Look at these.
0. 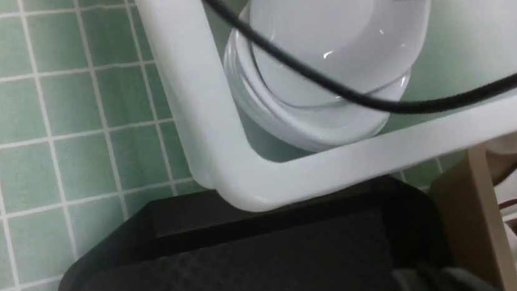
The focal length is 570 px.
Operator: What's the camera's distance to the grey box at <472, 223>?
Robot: Approx. 40.9 cm.
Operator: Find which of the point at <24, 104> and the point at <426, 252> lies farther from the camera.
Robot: The point at <426, 252>.
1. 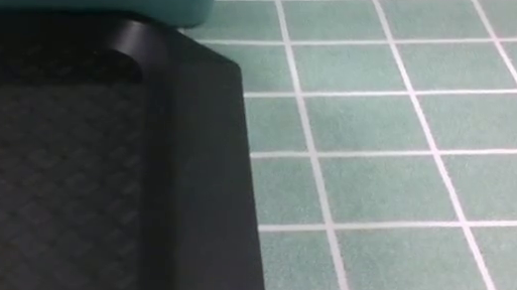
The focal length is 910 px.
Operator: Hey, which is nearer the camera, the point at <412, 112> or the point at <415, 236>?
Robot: The point at <415, 236>.
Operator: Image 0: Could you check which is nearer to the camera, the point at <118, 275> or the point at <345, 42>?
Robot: The point at <118, 275>.
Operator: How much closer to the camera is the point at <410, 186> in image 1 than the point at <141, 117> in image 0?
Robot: 8.1 cm.
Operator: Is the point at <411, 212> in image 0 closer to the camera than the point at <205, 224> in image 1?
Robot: No.
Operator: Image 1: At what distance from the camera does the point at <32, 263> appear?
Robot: Approx. 29.6 cm.
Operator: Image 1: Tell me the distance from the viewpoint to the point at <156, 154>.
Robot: Approx. 33.8 cm.
